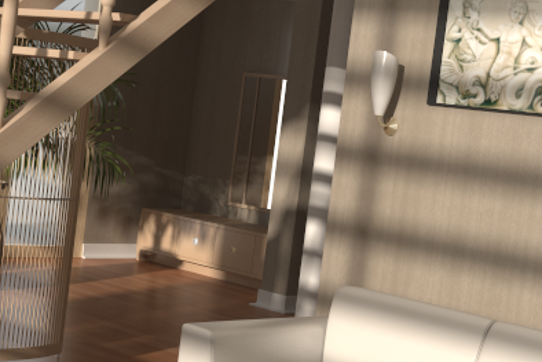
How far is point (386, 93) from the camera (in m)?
5.187
